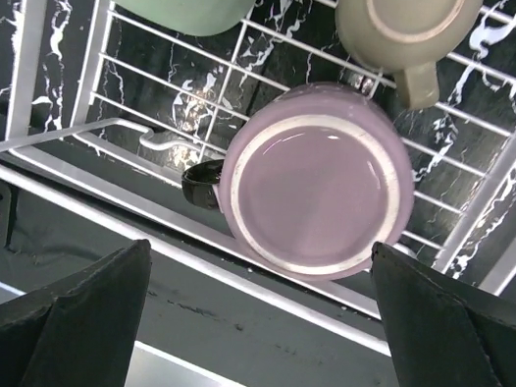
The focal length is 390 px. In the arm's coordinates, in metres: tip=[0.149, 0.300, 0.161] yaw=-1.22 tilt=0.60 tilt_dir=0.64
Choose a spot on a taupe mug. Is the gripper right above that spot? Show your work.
Taupe mug: pixel (403, 15)
Where the gripper would land: (268, 232)
Offset right in the image ≈ 0.054 m
Offset up in the image ≈ 0.091 m
Image right, in the arm's axes = (cos(yaw), sin(yaw)) = (cos(-1.22), sin(-1.22)) = (0.344, -0.939)
Image up, in the arm's axes = (-sin(yaw), cos(yaw)) = (0.939, 0.344)
Move = offset right × image right + offset up × image up = 0.054 × (0.344, -0.939) + 0.091 × (0.939, 0.344) = (0.104, -0.019) m
Goal = tip + move = (0.149, 0.300) + (0.104, -0.019) = (0.253, 0.281) m
Distance to move = √(0.104² + (-0.019)²) = 0.106 m
Lined up (within 0.02 m)? 0.106 ≥ 0.02, so no
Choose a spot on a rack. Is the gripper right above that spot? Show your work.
Rack: pixel (20, 144)
Where the gripper would land: (268, 232)
Offset right in the image ≈ -0.135 m
Offset up in the image ≈ 0.035 m
Image right, in the arm's axes = (cos(yaw), sin(yaw)) = (cos(-1.22), sin(-1.22)) = (0.344, -0.939)
Image up, in the arm's axes = (-sin(yaw), cos(yaw)) = (0.939, 0.344)
Move = offset right × image right + offset up × image up = -0.135 × (0.344, -0.939) + 0.035 × (0.939, 0.344) = (-0.014, 0.139) m
Goal = tip + move = (0.149, 0.300) + (-0.014, 0.139) = (0.135, 0.439) m
Distance to move = √((-0.014)² + 0.139²) = 0.140 m
Lined up (within 0.02 m)? 0.140 ≥ 0.02, so no
